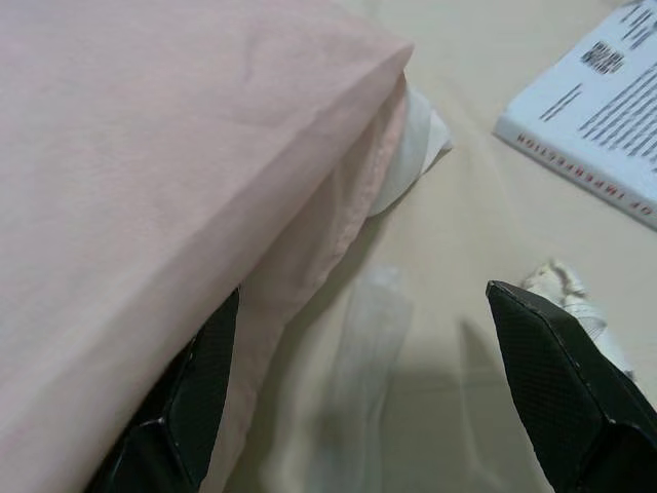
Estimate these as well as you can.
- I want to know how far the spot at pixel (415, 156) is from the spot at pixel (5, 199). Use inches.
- The distance is about 5.9 inches.
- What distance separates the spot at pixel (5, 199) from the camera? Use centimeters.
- That's 7.8 centimeters.
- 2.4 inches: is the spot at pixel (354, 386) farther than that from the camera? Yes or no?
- Yes
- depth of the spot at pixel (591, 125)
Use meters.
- Around 0.183 meters.
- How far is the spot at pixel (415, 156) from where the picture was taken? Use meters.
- Looks like 0.185 meters.
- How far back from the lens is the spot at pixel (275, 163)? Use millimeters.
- It's roughly 83 millimeters from the lens.
